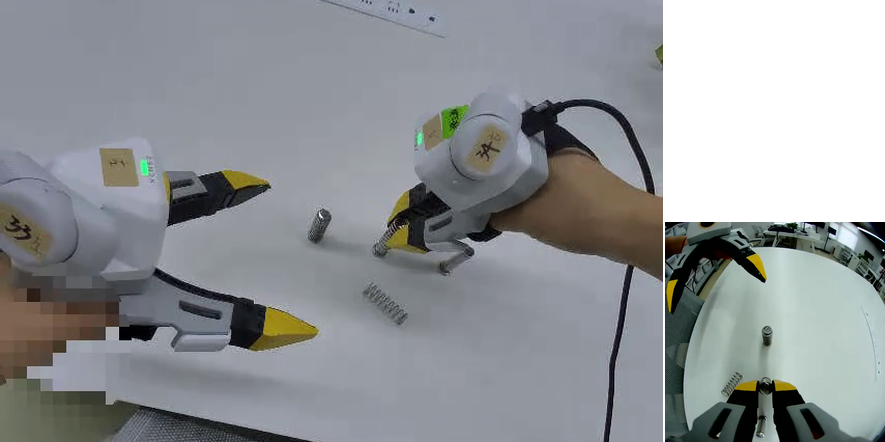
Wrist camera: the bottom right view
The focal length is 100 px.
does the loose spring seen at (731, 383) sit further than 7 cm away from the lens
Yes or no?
Yes
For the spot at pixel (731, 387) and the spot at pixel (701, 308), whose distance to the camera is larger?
The spot at pixel (701, 308)
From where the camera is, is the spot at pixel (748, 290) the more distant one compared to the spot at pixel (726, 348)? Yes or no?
Yes
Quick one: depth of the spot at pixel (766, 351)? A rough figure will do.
18 cm
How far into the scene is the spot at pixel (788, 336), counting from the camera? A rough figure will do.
20 cm
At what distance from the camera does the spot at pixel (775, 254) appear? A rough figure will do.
38 cm
